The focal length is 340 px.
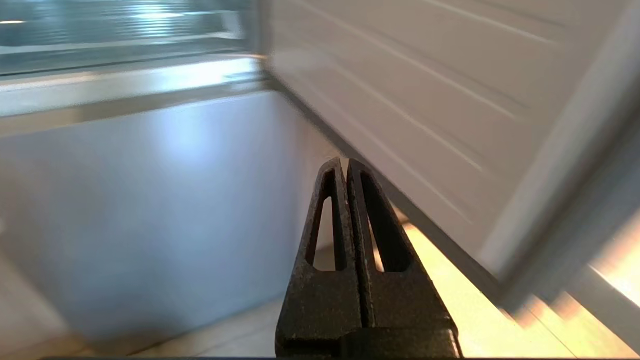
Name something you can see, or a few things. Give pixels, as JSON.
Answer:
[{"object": "open fridge door", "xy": [424, 70]}]

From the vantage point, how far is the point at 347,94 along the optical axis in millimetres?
472

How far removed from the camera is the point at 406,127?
1.295 ft

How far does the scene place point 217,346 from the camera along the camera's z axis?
1.008m

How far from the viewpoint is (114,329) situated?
2.862ft

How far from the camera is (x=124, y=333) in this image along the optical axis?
2.937ft
